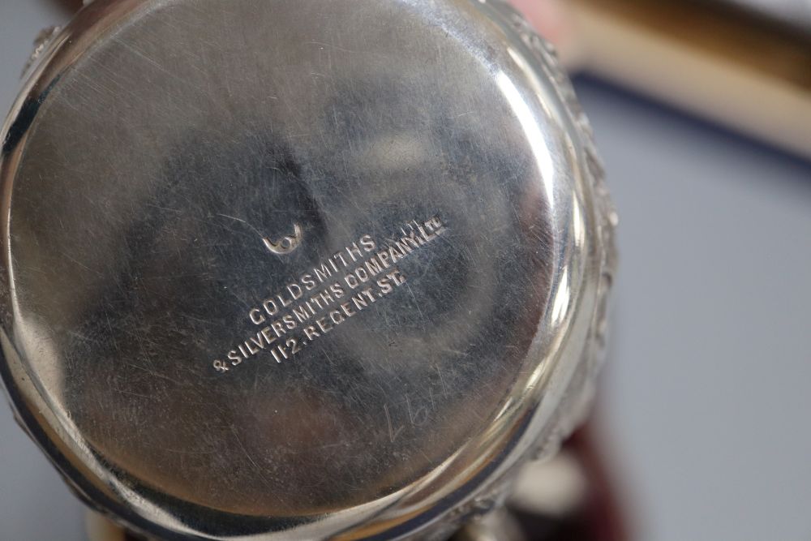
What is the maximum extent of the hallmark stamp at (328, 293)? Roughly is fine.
2 cm
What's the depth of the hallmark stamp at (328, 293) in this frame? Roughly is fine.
9 cm
